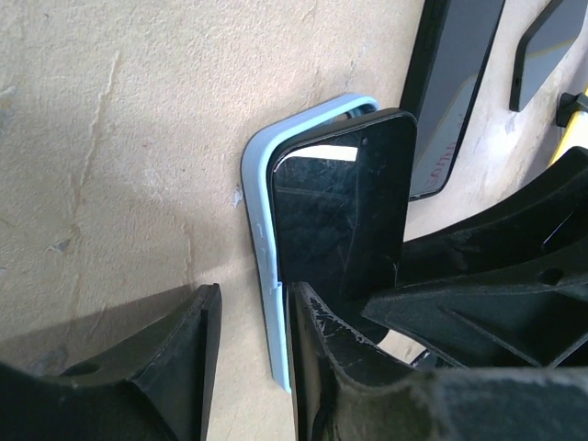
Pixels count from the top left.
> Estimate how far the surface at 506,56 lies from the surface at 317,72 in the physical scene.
The distance is about 23.1 cm.
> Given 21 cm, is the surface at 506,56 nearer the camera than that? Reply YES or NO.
NO
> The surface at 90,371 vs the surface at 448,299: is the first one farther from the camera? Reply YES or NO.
NO
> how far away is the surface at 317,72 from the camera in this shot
Approximately 15.9 cm.
